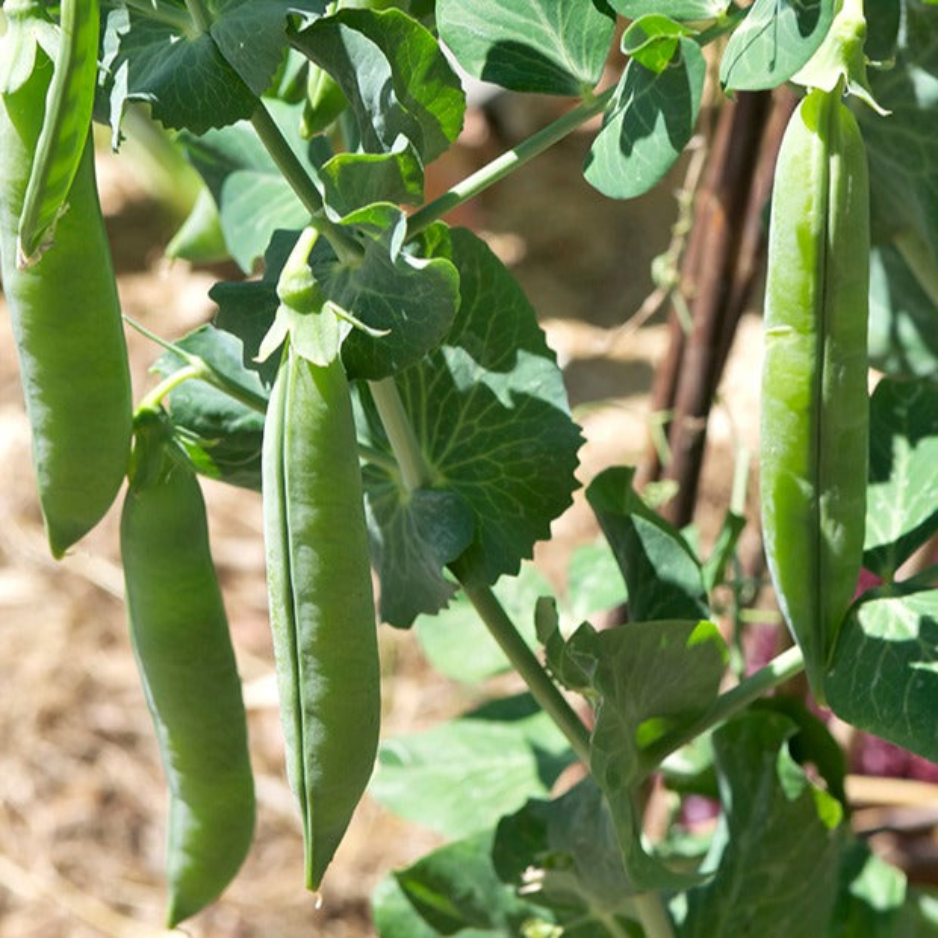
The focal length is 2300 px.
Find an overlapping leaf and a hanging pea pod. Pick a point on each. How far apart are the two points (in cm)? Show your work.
Overlapping leaf: pixel (486, 421), depth ≈ 37.0 cm
Hanging pea pod: pixel (321, 577), depth ≈ 30.9 cm
Offset in the image plane ≈ 3.2 cm
Depth offset = 37.0 − 30.9 = 6.1 cm
Total distance = √(offset in the image plane² + depth offset²) = √(3.2² + 6.1²) = 6.9 cm
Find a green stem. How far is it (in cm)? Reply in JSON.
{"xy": [478, 590], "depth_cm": 36.1}
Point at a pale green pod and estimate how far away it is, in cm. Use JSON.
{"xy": [816, 377], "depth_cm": 31.8}
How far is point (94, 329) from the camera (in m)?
0.324
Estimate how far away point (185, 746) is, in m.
0.367
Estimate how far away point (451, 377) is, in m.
0.372
